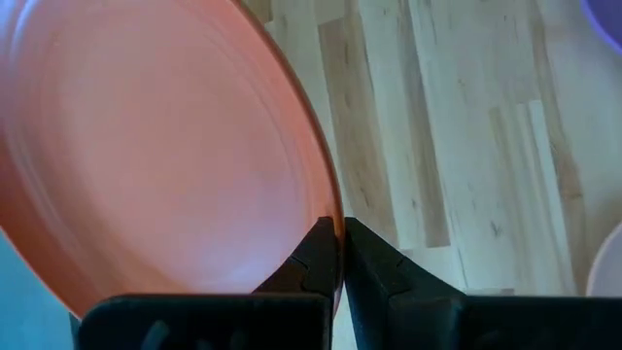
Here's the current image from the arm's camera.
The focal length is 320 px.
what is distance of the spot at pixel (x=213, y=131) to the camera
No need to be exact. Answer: Around 5 in.
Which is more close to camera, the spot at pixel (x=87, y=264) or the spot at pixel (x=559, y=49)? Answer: The spot at pixel (x=87, y=264), I think.
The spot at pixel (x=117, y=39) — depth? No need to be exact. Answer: It's roughly 5 in from the lens.
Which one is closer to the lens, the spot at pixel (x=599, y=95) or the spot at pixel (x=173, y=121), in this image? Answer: the spot at pixel (x=173, y=121)
